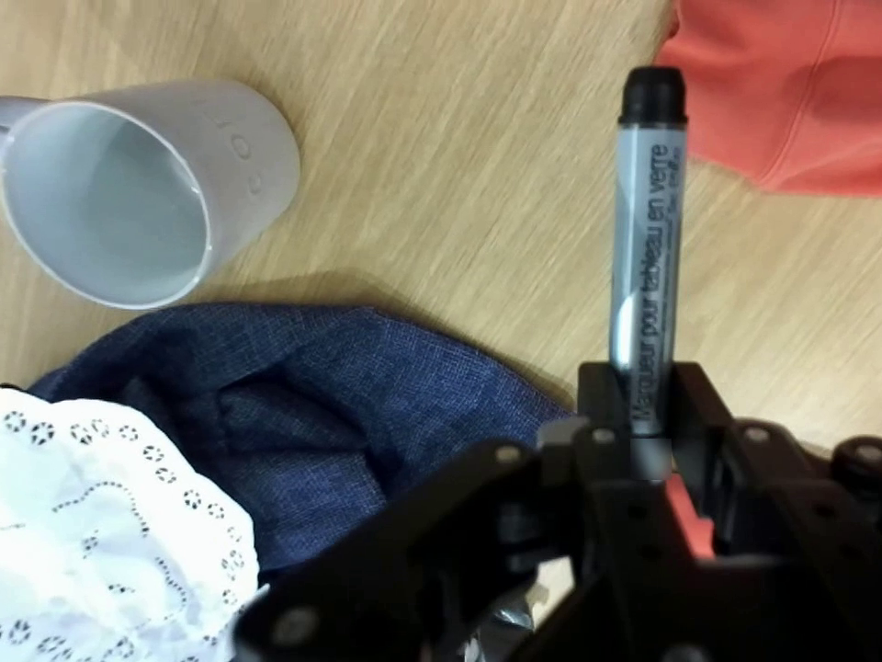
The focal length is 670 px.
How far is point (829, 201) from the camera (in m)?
0.385
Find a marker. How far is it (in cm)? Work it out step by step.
Location: (651, 125)
Opposite edges: (639, 437), (654, 67)
Size in pixels = √((654 − 639)² + (437 − 67)²) = 370 px
Actual size ≈ 8.4 cm
Distance from the camera = focal length × actual size ÷ size in pixels = 670 × 8.4 ÷ 370 = 15.2 cm
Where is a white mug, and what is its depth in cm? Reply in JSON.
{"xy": [149, 168], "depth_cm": 34.4}
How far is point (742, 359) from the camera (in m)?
0.433
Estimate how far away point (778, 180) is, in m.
0.361
